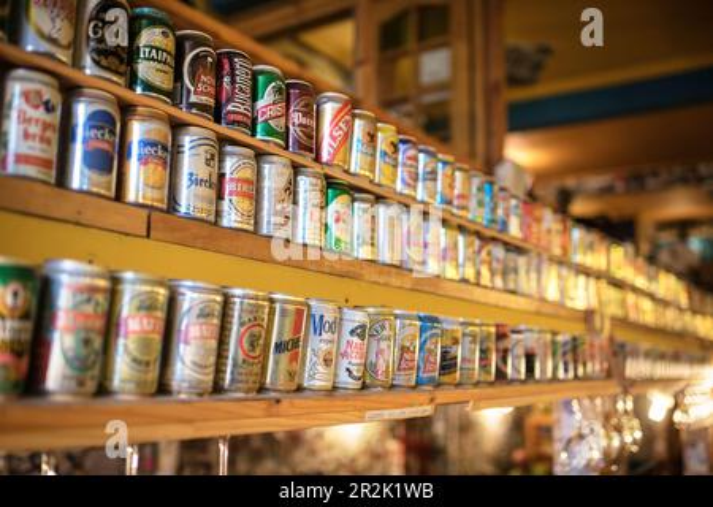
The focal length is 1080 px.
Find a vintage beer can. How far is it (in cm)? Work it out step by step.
Position in the image: (70, 328)
Endpoints: (62, 395), (78, 262)
Span in pixels = sqrt((78 - 62)**2 + (395 - 262)**2) = 134 px
Actual span ~ 12.2 cm
Distance = focal length * actual span / span in pixels = 1080 * 12.2 / 134 = 98.3 cm
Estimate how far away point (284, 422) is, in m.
1.186
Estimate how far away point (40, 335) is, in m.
0.984
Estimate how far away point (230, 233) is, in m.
1.252
